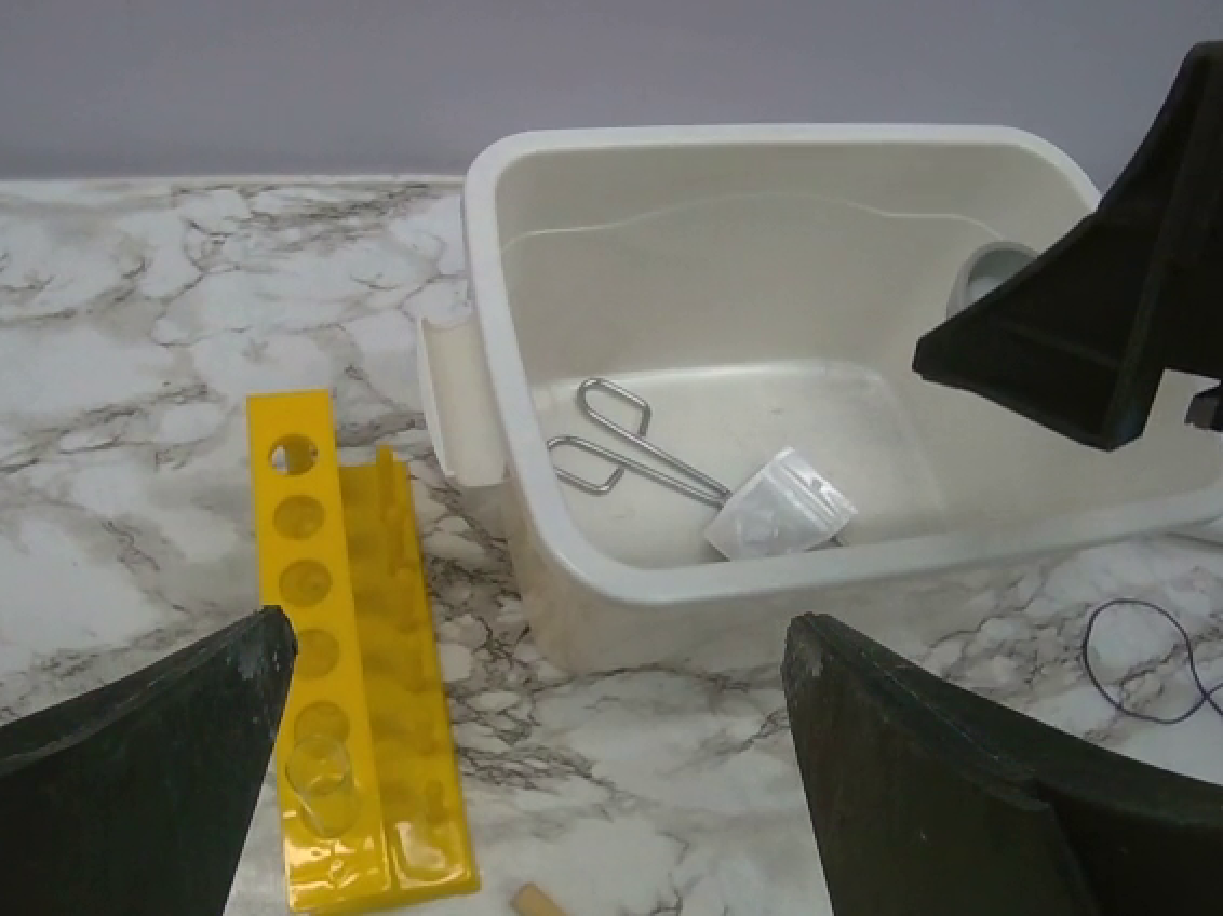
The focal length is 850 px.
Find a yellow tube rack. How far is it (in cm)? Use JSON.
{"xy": [377, 832], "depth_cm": 32.7}
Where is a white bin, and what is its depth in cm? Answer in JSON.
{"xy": [755, 275], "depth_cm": 49.1}
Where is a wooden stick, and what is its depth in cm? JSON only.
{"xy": [534, 906], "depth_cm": 39.3}
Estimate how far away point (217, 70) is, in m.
0.506
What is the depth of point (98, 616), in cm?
43.1
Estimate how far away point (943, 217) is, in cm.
47.6
